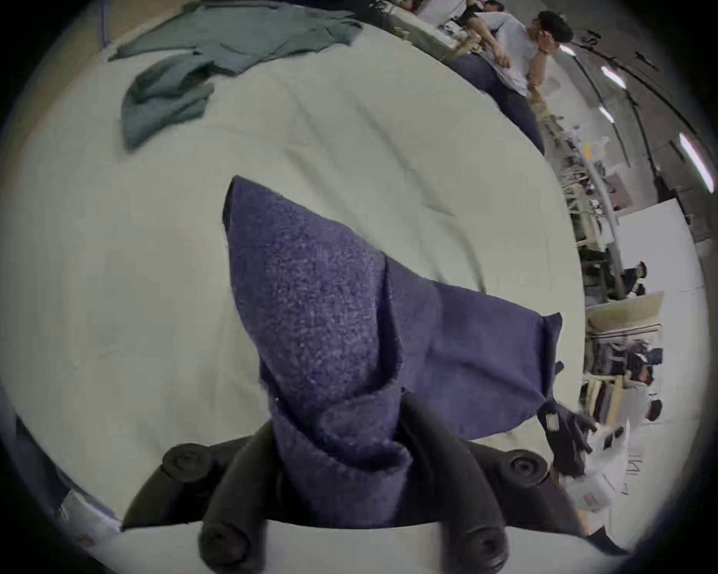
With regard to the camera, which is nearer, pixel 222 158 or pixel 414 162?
pixel 222 158

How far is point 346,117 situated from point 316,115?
41mm

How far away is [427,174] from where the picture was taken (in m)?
0.262

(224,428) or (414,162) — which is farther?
(414,162)

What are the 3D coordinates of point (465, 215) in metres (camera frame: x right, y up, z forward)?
(0.152, 0.103, 0.278)

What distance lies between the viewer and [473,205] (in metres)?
0.291

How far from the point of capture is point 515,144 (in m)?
0.499

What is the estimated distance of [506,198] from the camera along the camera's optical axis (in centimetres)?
35.1

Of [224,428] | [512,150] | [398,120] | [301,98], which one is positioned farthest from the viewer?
[512,150]

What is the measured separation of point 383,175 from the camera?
231mm

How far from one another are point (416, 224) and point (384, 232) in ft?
0.151

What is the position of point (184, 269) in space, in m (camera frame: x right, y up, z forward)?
(-0.148, 0.015, 0.146)

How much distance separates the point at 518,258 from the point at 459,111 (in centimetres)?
37.3

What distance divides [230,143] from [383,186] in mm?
175

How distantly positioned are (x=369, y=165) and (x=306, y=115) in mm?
104

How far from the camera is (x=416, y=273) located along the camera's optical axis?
0.224 metres

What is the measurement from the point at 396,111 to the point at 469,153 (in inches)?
6.35

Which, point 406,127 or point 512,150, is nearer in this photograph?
point 406,127

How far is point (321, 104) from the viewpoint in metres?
0.218

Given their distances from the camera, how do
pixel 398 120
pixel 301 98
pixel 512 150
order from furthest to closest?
1. pixel 512 150
2. pixel 398 120
3. pixel 301 98

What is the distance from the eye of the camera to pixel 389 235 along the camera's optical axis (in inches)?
8.61

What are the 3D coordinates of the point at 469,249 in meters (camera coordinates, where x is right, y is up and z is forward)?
(0.149, 0.051, 0.267)

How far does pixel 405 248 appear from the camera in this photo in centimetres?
22.4
